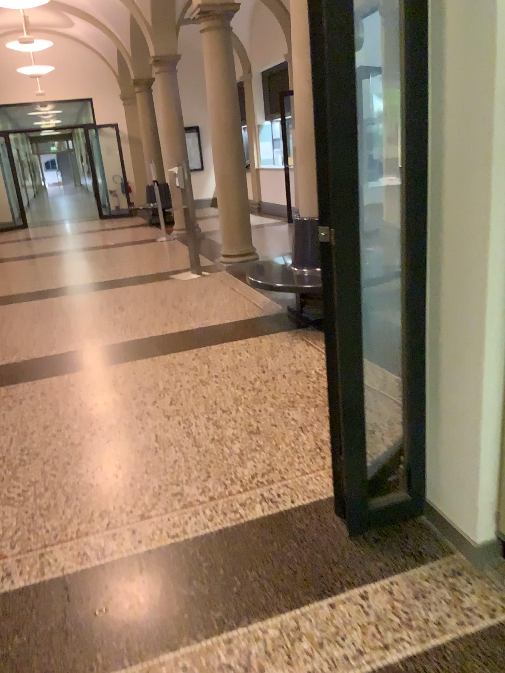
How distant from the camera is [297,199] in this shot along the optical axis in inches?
179

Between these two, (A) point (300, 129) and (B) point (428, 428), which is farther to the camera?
(A) point (300, 129)

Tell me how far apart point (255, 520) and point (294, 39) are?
138 inches

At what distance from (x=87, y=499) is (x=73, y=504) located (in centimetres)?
6

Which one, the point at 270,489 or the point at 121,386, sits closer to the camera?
the point at 270,489

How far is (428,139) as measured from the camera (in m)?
1.76

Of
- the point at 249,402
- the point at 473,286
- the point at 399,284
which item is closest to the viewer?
the point at 473,286

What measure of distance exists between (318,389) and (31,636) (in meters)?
2.10

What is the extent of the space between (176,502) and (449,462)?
1181 millimetres

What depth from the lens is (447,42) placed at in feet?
5.33

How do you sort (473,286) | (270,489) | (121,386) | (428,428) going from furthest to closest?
1. (121,386)
2. (270,489)
3. (428,428)
4. (473,286)

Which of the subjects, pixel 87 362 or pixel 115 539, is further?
pixel 87 362

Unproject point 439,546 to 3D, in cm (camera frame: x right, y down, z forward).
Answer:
(68, 79, 204)

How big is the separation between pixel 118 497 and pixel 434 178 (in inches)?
73.8

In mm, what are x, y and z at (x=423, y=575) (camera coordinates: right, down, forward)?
(590, 846, 1928)

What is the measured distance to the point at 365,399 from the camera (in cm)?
241

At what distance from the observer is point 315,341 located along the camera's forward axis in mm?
4316

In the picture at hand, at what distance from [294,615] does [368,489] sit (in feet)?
2.24

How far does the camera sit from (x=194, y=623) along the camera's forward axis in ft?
5.97

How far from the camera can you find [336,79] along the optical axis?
1666mm

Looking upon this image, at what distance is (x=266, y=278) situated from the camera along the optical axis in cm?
452

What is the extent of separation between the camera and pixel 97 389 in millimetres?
3797

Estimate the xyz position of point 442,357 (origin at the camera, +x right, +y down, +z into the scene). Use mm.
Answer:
(650, 97, 1918)
